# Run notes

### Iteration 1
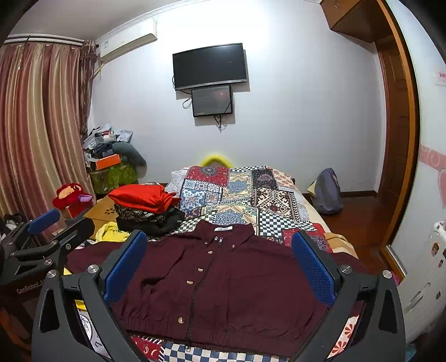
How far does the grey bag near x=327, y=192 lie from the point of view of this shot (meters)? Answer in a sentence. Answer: From where the picture was taken, the grey bag near x=327, y=192 is about 1.44 metres away.

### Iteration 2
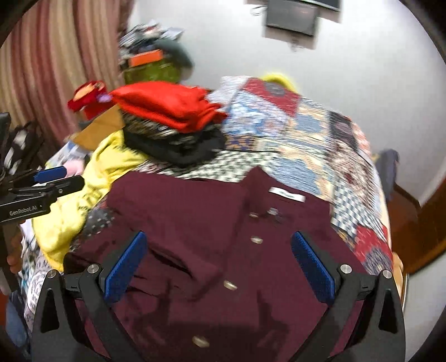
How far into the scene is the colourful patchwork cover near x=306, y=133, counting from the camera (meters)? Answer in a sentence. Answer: The colourful patchwork cover near x=306, y=133 appears at a camera distance of 0.57 metres.
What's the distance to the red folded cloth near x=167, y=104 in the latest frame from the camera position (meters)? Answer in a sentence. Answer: From where the picture was taken, the red folded cloth near x=167, y=104 in the latest frame is about 0.35 metres away.
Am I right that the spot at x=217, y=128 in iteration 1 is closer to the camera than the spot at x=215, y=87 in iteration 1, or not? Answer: no

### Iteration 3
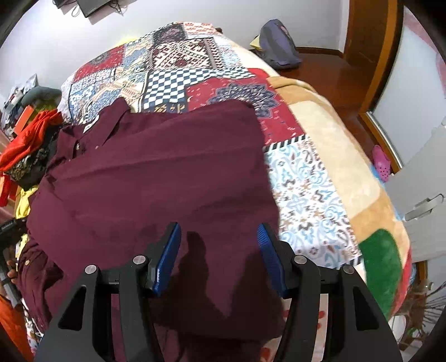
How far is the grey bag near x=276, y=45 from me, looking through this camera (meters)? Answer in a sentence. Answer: In this image, the depth of the grey bag near x=276, y=45 is roughly 0.93 metres.
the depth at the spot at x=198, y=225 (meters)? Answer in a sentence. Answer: In this image, the depth of the spot at x=198, y=225 is roughly 0.14 metres.
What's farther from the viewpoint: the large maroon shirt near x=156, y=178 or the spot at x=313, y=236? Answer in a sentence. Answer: In terms of distance to the camera, between the large maroon shirt near x=156, y=178 and the spot at x=313, y=236 the larger belongs to the large maroon shirt near x=156, y=178.
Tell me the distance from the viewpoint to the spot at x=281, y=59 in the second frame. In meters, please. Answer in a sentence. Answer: From the lens, the spot at x=281, y=59 in the second frame is about 1.06 metres away.
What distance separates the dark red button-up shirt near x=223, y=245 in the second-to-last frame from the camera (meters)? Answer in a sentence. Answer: Looking through the camera, the dark red button-up shirt near x=223, y=245 in the second-to-last frame is about 0.26 metres away.

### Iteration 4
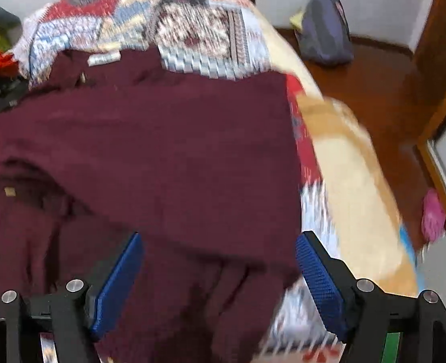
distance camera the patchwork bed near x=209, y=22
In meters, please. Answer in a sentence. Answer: The patchwork bed near x=209, y=22 lies at roughly 0.50 metres from the camera.
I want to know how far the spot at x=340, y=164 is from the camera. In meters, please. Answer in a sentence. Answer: The distance from the camera to the spot at x=340, y=164 is 0.28 metres.
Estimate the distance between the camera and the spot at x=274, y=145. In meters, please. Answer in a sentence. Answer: In this image, the depth of the spot at x=274, y=145 is roughly 0.24 metres.
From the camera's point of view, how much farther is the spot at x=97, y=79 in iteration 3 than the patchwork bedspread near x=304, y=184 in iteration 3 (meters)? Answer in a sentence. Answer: Measured from the camera, the spot at x=97, y=79 in iteration 3 sits behind the patchwork bedspread near x=304, y=184 in iteration 3 by 0.28 metres.
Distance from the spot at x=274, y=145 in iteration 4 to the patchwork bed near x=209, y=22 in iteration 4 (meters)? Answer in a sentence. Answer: From the patchwork bed near x=209, y=22 in iteration 4 to the spot at x=274, y=145 in iteration 4 it is 0.43 metres.
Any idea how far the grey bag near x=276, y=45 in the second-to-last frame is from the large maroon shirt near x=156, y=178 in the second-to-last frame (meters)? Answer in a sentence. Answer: In the real scene, the grey bag near x=276, y=45 in the second-to-last frame and the large maroon shirt near x=156, y=178 in the second-to-last frame are separated by 1.40 metres, point to point.
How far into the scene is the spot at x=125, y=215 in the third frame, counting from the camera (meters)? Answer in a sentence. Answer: The depth of the spot at x=125, y=215 in the third frame is 0.15 metres.
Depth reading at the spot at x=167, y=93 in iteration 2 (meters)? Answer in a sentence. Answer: The spot at x=167, y=93 in iteration 2 appears at a camera distance of 0.40 metres.
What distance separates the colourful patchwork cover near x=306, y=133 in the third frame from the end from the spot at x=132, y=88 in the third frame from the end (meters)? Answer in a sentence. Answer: A straight line from the colourful patchwork cover near x=306, y=133 in the third frame from the end to the spot at x=132, y=88 in the third frame from the end would be 0.60 metres long.
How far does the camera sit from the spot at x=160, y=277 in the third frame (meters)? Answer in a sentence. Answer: The distance between the lens and the spot at x=160, y=277 in the third frame is 0.07 metres.
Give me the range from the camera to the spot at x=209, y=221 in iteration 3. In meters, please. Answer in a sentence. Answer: The spot at x=209, y=221 in iteration 3 has a depth from the camera of 0.15 metres.
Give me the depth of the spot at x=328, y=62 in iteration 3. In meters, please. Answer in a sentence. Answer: Looking through the camera, the spot at x=328, y=62 in iteration 3 is about 1.10 metres away.
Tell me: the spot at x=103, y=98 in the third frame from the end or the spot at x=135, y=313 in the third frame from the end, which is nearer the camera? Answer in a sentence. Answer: From the camera's viewpoint, the closer of the spot at x=103, y=98 in the third frame from the end and the spot at x=135, y=313 in the third frame from the end is the spot at x=135, y=313 in the third frame from the end.
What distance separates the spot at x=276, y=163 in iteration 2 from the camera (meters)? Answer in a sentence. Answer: The z-distance from the camera to the spot at x=276, y=163 in iteration 2 is 0.41 metres.
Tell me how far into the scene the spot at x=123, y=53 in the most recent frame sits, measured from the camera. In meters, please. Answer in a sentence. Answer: The spot at x=123, y=53 in the most recent frame sits 0.36 metres from the camera.
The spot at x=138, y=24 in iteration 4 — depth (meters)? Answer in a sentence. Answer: In camera coordinates, the spot at x=138, y=24 in iteration 4 has a depth of 0.48 metres.
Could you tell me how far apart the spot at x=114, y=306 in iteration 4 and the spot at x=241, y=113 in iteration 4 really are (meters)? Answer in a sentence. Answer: The segment joining the spot at x=114, y=306 in iteration 4 and the spot at x=241, y=113 in iteration 4 has a length of 0.23 metres.
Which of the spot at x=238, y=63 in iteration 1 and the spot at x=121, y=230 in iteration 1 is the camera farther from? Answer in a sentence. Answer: Between the spot at x=238, y=63 in iteration 1 and the spot at x=121, y=230 in iteration 1, the more distant from the lens is the spot at x=238, y=63 in iteration 1.
